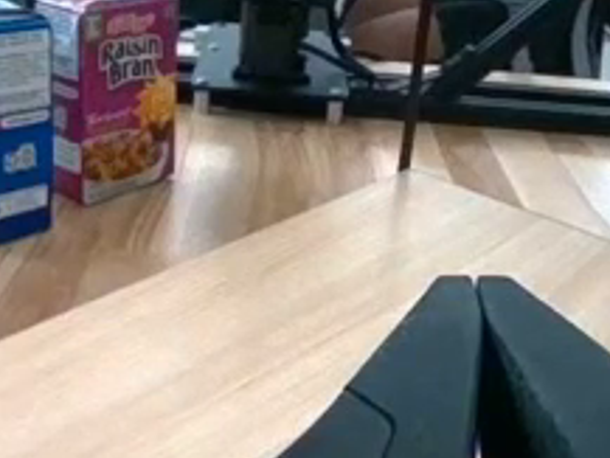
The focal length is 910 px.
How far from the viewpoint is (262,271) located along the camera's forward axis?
417mm

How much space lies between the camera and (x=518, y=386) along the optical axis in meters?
0.08

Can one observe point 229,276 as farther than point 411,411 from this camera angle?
Yes

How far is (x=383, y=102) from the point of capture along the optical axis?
763mm

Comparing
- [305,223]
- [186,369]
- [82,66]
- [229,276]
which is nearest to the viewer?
[186,369]

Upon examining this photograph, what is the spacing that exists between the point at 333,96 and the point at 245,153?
0.12 meters

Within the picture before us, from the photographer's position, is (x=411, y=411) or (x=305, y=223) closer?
(x=411, y=411)

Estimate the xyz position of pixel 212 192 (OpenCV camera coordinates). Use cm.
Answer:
(-5.8, -2.5, 60.1)

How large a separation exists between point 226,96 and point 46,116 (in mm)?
263

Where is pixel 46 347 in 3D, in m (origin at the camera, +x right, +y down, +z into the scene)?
(-0.095, 0.043, 0.353)

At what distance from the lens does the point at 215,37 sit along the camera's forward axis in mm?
831

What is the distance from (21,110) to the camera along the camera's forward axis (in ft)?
1.60

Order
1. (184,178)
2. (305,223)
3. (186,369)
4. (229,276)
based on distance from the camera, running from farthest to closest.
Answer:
(184,178), (305,223), (229,276), (186,369)

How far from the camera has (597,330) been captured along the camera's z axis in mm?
389

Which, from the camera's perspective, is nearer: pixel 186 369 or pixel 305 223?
pixel 186 369

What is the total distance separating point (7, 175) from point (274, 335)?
20.7cm

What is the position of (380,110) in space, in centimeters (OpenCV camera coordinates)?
(6.6, -10.1, 76.6)

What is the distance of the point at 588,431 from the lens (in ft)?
0.22

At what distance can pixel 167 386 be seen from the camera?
0.34 meters

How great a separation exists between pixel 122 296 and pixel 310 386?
3.79 inches

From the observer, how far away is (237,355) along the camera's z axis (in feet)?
1.17

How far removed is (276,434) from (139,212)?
0.920 feet
